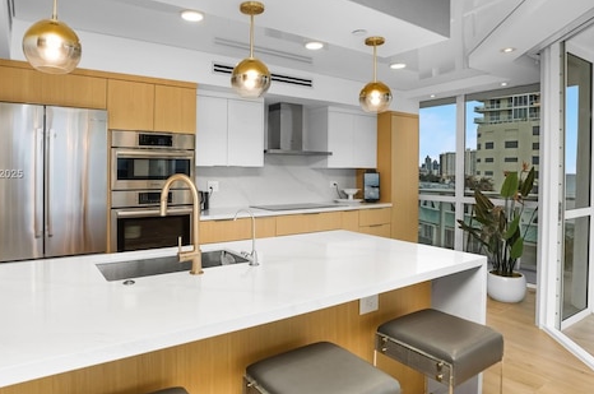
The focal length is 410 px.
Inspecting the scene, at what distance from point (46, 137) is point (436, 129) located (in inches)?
188

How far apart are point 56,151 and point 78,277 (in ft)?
5.56

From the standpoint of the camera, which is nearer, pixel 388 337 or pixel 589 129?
pixel 388 337

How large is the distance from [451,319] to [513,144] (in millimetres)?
3535

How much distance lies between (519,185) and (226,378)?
397 centimetres

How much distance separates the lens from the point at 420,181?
598 cm

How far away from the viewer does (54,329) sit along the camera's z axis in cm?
111

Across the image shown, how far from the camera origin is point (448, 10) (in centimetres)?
252

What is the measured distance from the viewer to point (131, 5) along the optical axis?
2.58 m

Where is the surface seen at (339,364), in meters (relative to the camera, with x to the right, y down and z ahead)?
(0.15, 0.60, 1.54)

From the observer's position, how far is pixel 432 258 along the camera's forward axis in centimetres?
218

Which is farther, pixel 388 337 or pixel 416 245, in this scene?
pixel 416 245

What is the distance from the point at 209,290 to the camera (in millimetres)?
1523

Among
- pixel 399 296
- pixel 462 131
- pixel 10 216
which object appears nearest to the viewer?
pixel 399 296

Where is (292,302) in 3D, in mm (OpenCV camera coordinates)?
(-19, 359, 1430)

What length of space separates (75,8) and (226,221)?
214 cm

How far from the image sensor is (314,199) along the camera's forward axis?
17.9ft

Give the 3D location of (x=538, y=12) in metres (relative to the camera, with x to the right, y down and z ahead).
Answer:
(1.52, -1.17, 2.66)

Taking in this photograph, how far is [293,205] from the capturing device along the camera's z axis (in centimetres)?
502

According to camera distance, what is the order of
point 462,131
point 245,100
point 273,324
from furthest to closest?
point 462,131, point 245,100, point 273,324

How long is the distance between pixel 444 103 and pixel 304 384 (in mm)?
5062

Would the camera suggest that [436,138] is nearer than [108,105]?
No

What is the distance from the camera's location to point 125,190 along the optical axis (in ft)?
10.9
